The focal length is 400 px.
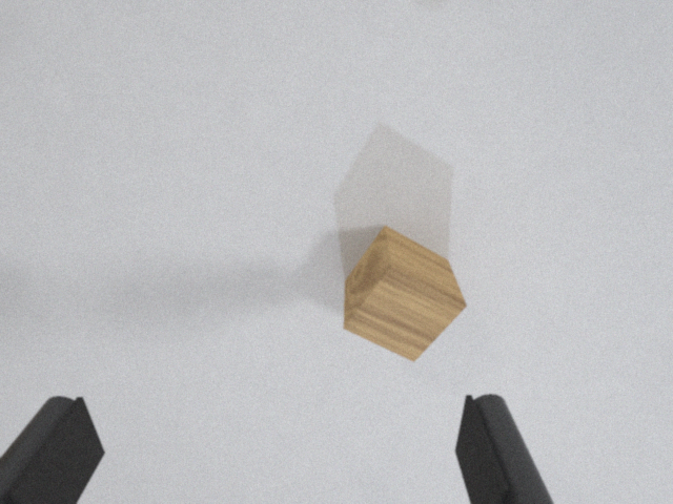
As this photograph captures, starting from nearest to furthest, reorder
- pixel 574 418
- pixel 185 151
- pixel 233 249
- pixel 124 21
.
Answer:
pixel 124 21, pixel 185 151, pixel 233 249, pixel 574 418

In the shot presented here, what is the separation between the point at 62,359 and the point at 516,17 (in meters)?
0.268

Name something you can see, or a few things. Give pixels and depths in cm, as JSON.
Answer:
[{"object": "cube", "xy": [401, 295], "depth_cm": 15.3}]

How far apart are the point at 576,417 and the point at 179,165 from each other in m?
0.251

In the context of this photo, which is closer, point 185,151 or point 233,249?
point 185,151

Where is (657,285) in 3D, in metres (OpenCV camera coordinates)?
(0.149, 0.015, 0.187)

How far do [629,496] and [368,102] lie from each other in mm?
309

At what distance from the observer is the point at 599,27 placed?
0.137 meters

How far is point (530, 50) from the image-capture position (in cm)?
14.1

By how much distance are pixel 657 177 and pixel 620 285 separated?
0.171 feet

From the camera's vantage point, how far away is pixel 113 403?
240 mm

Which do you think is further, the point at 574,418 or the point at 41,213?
the point at 574,418

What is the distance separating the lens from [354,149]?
16.0 cm

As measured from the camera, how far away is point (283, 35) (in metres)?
0.141

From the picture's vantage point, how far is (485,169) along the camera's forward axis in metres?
0.163

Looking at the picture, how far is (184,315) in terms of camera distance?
205 millimetres

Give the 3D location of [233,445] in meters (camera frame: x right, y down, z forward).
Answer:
(-0.065, 0.123, 0.256)

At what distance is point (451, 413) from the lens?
235 mm
